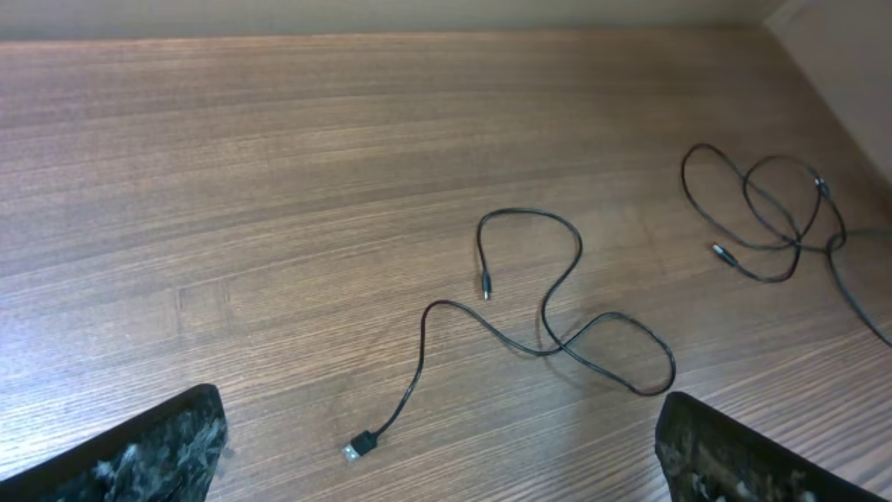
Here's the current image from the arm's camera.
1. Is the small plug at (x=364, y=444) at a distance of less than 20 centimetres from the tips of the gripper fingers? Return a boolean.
false
